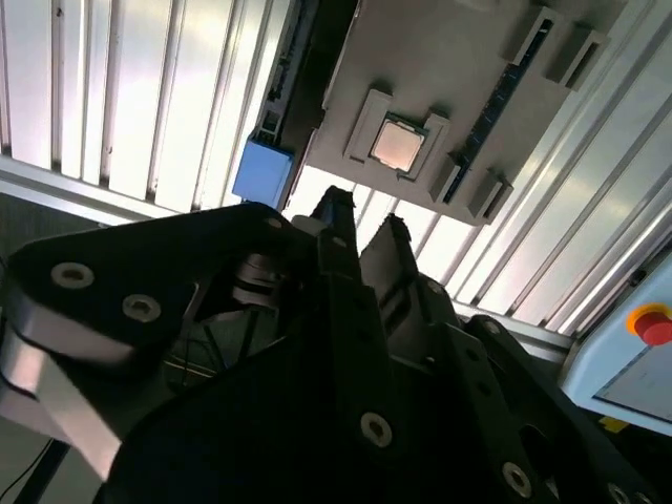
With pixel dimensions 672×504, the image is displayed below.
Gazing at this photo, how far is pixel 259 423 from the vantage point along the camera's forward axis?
0.07 meters

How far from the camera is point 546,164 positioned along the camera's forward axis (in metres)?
0.34

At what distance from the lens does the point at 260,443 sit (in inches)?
2.45

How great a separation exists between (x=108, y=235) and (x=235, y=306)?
3.4 centimetres

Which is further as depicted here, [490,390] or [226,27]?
[226,27]

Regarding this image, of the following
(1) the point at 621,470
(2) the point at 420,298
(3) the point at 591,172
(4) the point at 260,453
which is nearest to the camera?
(4) the point at 260,453

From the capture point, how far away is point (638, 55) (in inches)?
11.57

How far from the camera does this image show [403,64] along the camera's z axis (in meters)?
0.29

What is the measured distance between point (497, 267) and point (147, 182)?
32.5 centimetres

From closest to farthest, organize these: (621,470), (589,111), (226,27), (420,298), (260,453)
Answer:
1. (260,453)
2. (621,470)
3. (420,298)
4. (226,27)
5. (589,111)

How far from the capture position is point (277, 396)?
0.07m

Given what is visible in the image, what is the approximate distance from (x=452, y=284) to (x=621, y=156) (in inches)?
6.87

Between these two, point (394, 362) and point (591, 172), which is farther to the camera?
point (591, 172)

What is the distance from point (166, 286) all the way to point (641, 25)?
1.172ft

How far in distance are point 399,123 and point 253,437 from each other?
0.28 m

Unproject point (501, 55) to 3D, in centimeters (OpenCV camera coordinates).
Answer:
(11.6, -13.5, 28.6)

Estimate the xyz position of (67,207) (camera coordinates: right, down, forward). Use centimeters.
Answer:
(-23.7, -3.8, 36.7)

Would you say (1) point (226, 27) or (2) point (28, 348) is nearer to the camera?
(2) point (28, 348)

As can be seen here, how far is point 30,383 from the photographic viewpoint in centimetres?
6.6

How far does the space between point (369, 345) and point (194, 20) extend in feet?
0.97

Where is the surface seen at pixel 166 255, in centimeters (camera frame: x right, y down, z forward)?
(-3.4, 0.1, 8.4)

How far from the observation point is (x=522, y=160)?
330 mm

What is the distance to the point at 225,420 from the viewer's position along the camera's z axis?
0.06 m
